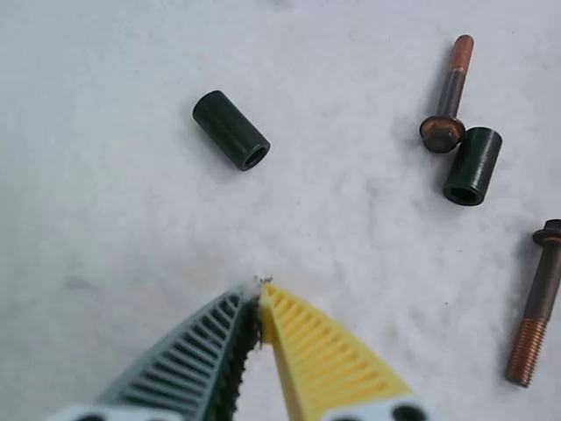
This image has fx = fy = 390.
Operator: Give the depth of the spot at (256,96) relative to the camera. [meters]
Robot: about 0.200m
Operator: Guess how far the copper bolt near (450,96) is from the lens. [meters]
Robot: about 0.199m
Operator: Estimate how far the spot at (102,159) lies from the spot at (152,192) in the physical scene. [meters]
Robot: about 0.028m
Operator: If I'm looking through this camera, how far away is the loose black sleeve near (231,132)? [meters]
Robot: about 0.175m
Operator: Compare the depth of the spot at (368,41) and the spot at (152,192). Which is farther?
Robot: the spot at (368,41)
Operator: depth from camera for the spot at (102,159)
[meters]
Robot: about 0.179m
